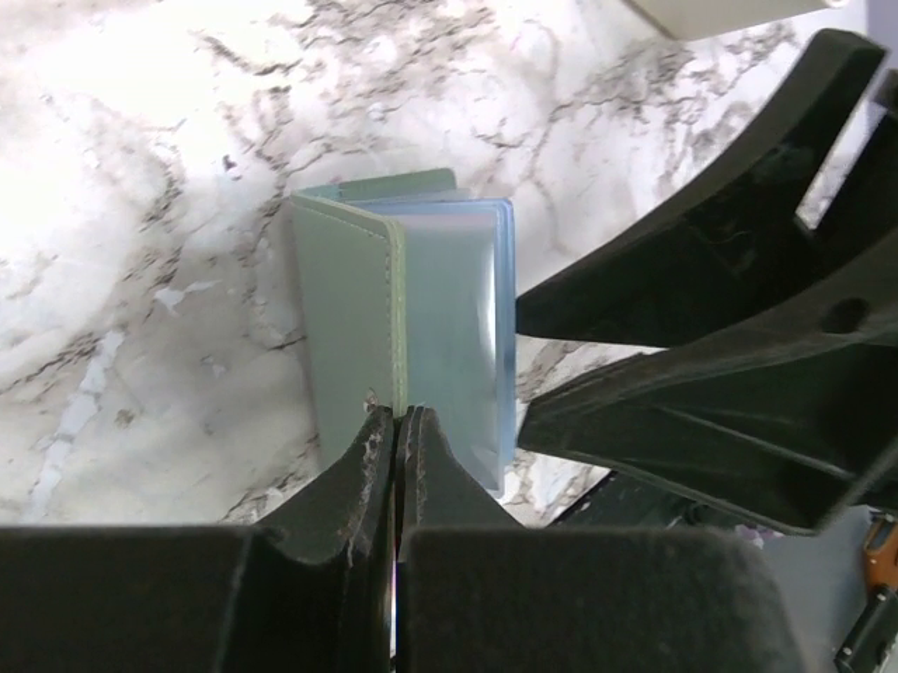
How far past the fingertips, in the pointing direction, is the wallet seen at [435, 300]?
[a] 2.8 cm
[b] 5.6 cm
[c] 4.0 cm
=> [c]
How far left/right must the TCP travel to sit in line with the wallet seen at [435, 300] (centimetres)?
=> 0.8 cm right
